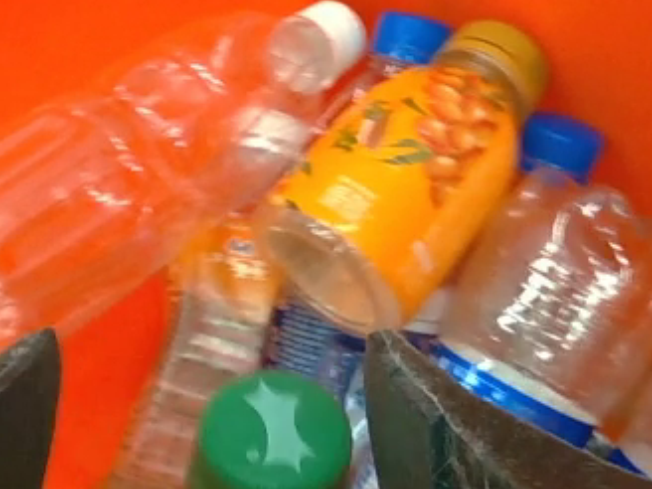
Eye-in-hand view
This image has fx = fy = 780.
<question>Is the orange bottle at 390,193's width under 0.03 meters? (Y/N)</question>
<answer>N</answer>
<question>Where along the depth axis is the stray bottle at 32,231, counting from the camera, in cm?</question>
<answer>approx. 24 centimeters</answer>
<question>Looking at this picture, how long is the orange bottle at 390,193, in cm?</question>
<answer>approx. 12 centimeters</answer>
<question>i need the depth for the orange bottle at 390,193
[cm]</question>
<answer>approx. 24 centimeters</answer>
